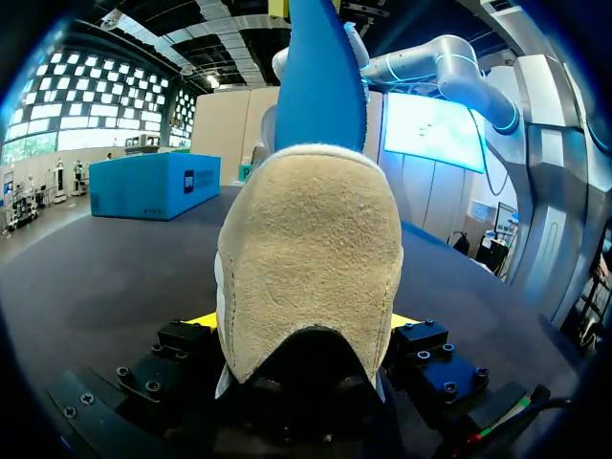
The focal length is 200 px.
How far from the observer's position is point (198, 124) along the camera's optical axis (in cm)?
216.4

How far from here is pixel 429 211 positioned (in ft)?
7.285

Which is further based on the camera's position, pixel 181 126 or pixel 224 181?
pixel 181 126

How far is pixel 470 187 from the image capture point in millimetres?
2121

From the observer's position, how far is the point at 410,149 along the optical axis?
162.0cm

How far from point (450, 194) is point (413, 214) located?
0.655m

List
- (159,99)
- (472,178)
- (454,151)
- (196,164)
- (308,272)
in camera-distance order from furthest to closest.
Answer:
(159,99) > (472,178) > (454,151) > (196,164) > (308,272)

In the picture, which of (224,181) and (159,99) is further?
(159,99)

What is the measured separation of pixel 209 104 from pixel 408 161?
2.638 metres

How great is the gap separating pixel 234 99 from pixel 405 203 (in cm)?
251.6

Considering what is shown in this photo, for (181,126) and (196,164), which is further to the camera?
(181,126)

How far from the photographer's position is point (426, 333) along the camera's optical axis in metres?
0.063

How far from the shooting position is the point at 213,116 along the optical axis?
2.139m

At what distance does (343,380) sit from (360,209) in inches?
1.94

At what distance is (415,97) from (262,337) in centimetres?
226.2

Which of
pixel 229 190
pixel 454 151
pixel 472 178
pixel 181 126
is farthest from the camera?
pixel 181 126

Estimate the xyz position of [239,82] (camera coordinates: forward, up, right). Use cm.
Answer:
(462.6, 458.8, -195.9)

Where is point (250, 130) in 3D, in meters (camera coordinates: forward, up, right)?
(2.182, 1.268, -0.663)

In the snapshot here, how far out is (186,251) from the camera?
0.242m

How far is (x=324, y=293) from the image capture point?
55 millimetres

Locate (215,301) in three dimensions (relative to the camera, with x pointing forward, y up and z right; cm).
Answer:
(16.2, -6.1, -8.0)

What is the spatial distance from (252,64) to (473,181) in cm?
530.9

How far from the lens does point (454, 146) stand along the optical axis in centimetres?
136.8
